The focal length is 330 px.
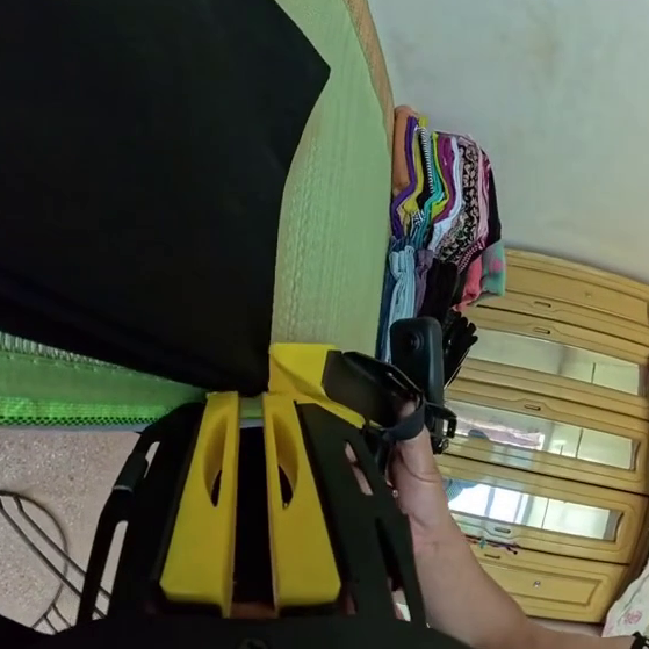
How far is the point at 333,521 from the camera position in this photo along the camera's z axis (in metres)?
0.069

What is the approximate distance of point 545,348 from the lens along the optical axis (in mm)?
1594

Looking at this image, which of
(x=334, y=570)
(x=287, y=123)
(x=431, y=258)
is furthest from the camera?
(x=431, y=258)

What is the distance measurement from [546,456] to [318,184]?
1807 mm

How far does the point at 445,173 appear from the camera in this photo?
36.57 inches

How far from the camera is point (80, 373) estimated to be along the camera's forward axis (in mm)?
99

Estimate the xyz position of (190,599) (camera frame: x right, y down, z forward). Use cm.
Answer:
(-2.5, 5.4, 4.5)

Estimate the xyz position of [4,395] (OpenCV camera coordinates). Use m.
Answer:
(-0.101, 0.016, 0.069)

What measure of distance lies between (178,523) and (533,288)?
2055 millimetres

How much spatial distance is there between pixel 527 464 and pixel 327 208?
1.738 m

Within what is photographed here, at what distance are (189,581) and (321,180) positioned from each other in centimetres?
38.6

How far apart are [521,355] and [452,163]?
1127 mm

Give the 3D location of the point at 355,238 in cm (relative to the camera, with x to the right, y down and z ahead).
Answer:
(5.3, -14.0, 53.7)

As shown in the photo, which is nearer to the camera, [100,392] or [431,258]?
[100,392]

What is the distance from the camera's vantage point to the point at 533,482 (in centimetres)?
144.2

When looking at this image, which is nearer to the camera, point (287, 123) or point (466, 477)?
point (287, 123)

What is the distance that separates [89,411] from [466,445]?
70.44 inches

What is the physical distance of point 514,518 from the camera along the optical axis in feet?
4.630

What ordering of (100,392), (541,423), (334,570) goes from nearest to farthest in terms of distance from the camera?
(334,570) < (100,392) < (541,423)

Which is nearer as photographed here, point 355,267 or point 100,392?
point 100,392

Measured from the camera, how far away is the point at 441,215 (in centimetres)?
91.6

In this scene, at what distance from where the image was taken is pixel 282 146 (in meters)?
0.261

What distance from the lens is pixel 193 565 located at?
52mm
